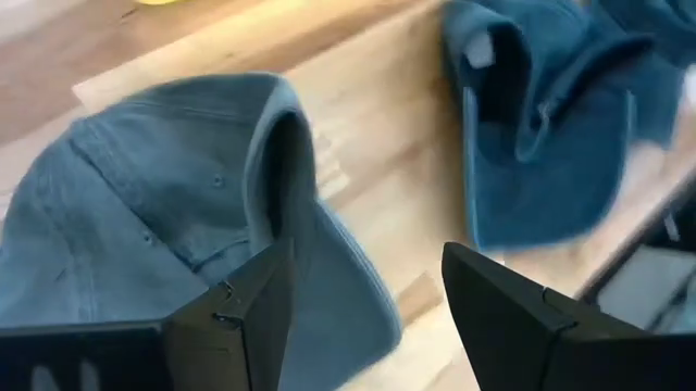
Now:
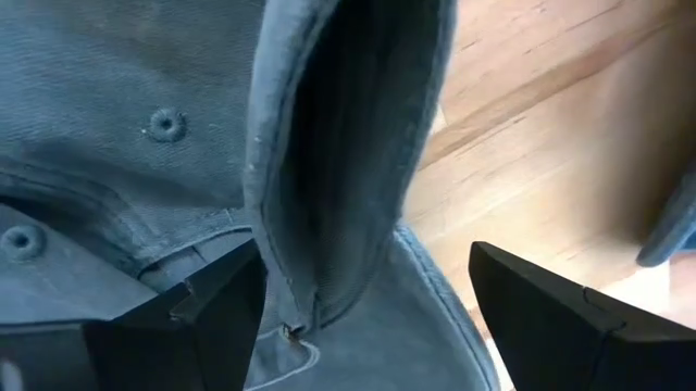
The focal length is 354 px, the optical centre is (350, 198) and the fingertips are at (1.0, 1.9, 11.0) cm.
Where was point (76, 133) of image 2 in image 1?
[185, 182]
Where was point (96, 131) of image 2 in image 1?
[192, 181]
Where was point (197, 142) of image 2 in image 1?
[229, 190]
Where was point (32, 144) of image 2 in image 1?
[167, 187]
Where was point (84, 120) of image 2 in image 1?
[188, 176]
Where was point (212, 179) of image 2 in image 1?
[234, 210]
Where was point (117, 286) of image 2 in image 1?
[183, 272]
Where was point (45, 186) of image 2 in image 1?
[158, 212]
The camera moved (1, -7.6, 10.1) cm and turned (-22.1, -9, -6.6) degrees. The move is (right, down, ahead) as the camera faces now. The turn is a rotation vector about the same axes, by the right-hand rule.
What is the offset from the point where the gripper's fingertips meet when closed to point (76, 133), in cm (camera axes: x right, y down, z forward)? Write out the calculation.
In image 1: (185, 182)
Lens distortion: small
Without the rotation = (185, 182) rotated by (22.1, 9, 6.6) degrees = (247, 23)
Disparity in x = 247 - 76 = 171 px
Pixels from centre = 247 - 350 = -103 px
Depth = (focal length * move right - pixels from centre * move ahead) / disparity = (354 * 1 - (-103) * 10.1) / 171 = (354 - (-1040.3)) / 171 = 1394.3 / 171 = 8.2 cm
Right of the camera = (x - centre x) * depth / focal length = (76 - 350) * 8.2 / 354 = -6.3 cm
Down from the camera = (y - centre y) * depth / focal length = (133 - 198) * 8.2 / 354 = -1.5 cm
Offset = (right, down, depth) - fingertips = (-6.3, -1.5, 8.2) - (1.0, 1.9, 11.0) = (-7.3, -3.4, -2.8) cm
Would the fingertips close on that exact spot? no
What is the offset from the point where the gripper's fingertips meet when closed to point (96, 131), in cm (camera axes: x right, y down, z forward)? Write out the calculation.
In image 1: (192, 181)
Lens distortion: small
Without the rotation = (192, 181) rotated by (22.1, 9, 6.6) degrees = (254, 23)
Disparity in x = 254 - 96 = 158 px
Pixels from centre = 254 - 350 = -96 px
Depth = (focal length * move right - pixels from centre * move ahead) / disparity = (354 * 1 - (-96) * 10.1) / 158 = (354 - (-969.6)) / 158 = 1323.6 / 158 = 8.4 cm
Right of the camera = (x - centre x) * depth / focal length = (96 - 350) * 8.4 / 354 = -6.0 cm
Down from the camera = (y - centre y) * depth / focal length = (131 - 198) * 8.4 / 354 = -1.6 cm
Offset = (right, down, depth) - fingertips = (-6.0, -1.6, 8.4) - (1.0, 1.9, 11.0) = (-7.0, -3.5, -2.6) cm
Would the fingertips close on that exact spot? no
